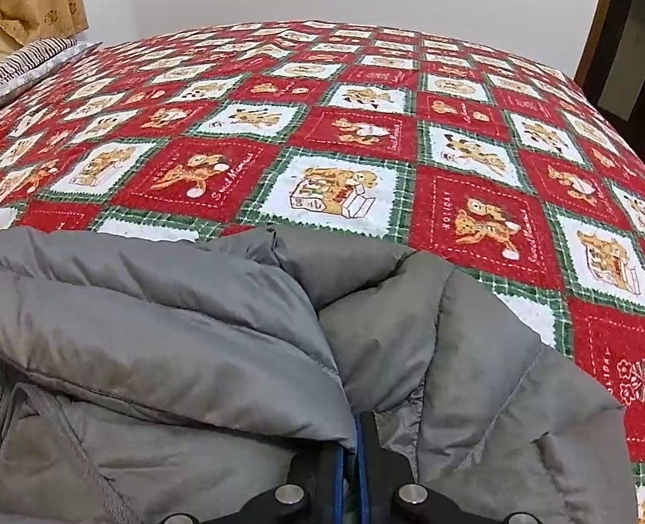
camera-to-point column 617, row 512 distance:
7.1 cm
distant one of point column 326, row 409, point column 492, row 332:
point column 492, row 332
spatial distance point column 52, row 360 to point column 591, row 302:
27.8 cm
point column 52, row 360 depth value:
10.6 cm
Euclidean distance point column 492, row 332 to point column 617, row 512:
9.1 cm
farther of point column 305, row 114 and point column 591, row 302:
point column 305, row 114
